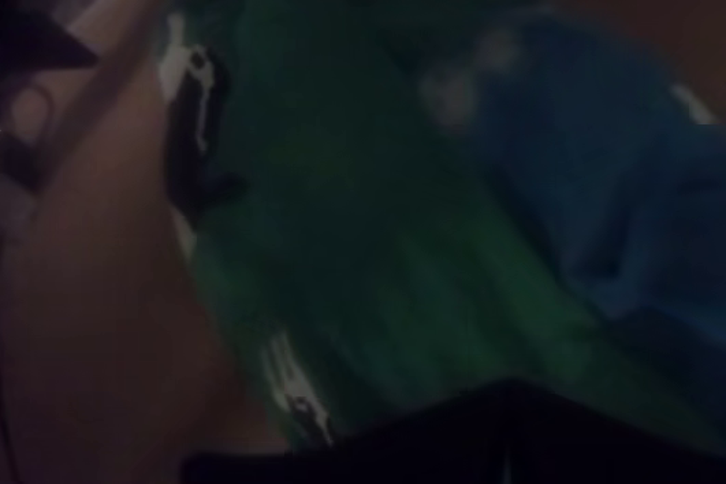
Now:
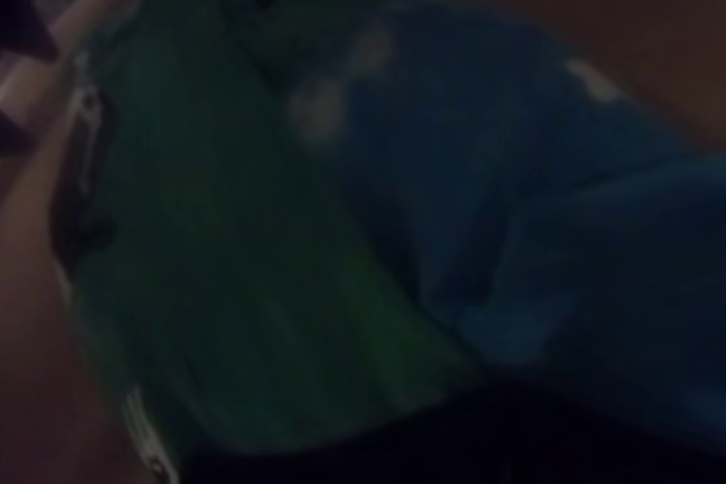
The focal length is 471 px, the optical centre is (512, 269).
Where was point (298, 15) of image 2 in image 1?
[419, 4]
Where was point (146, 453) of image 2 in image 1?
[287, 393]
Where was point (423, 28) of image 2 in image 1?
[545, 36]
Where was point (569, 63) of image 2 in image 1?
[671, 87]
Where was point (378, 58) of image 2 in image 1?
[505, 58]
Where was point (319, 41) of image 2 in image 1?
[444, 33]
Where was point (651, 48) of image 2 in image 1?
out of view
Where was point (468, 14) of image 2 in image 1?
[585, 30]
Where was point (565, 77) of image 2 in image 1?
[669, 99]
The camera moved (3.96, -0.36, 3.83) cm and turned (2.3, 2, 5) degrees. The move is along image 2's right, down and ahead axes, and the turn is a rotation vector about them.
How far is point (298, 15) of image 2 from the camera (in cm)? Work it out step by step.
Match in image 1: (419, 4)
Lens distortion: too large to triangulate
Estimated depth ~ 21.1 cm
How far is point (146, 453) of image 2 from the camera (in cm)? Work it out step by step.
Match in image 1: (287, 393)
Lens distortion: too large to triangulate
Estimated depth ~ 11.9 cm
